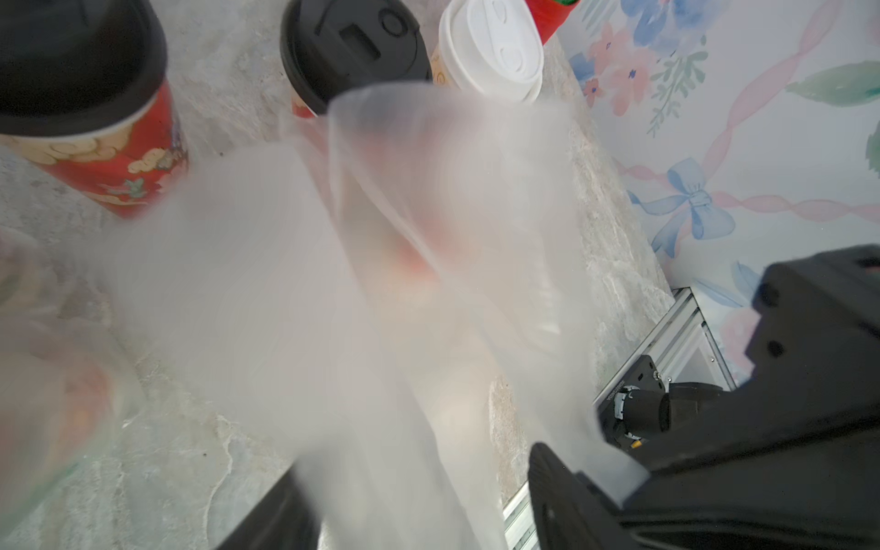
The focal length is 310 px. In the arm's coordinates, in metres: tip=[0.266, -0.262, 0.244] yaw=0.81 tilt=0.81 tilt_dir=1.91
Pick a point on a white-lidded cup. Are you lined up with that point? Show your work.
White-lidded cup: pixel (487, 58)
Going straight down, the gripper lands at: (332, 389)
Offset right in the image ≈ 0.063 m
Offset up in the image ≈ 0.213 m
Image right, in the arm's axes = (cos(yaw), sin(yaw)) = (cos(0.81), sin(0.81)) = (0.689, 0.724)
Image up, in the arm's axes = (-sin(yaw), cos(yaw)) = (-0.724, 0.689)
Move = offset right * image right + offset up * image up = 0.063 * (0.689, 0.724) + 0.213 * (-0.724, 0.689) = (-0.111, 0.192) m
Goal = tip + move = (0.266, -0.262) + (-0.111, 0.192) = (0.155, -0.070) m
Distance to move = sqrt((-0.111)^2 + 0.192^2) = 0.222 m
Lined up (within 0.02 m)? 0.222 >= 0.02, so no
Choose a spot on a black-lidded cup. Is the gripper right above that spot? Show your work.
Black-lidded cup: pixel (349, 42)
Going straight down, the gripper lands at: (332, 389)
Offset right in the image ≈ -0.028 m, ignoring height (the point only appears right of the landing spot because of the viewpoint)
Offset up in the image ≈ 0.183 m
Image right, in the arm's axes = (cos(yaw), sin(yaw)) = (cos(0.81), sin(0.81)) = (0.689, 0.724)
Image up, in the arm's axes = (-sin(yaw), cos(yaw)) = (-0.724, 0.689)
Move = offset right * image right + offset up * image up = -0.028 * (0.689, 0.724) + 0.183 * (-0.724, 0.689) = (-0.152, 0.106) m
Goal = tip + move = (0.266, -0.262) + (-0.152, 0.106) = (0.114, -0.156) m
Distance to move = sqrt((-0.152)^2 + 0.106^2) = 0.185 m
Lined up (within 0.02 m)? 0.185 >= 0.02, so no
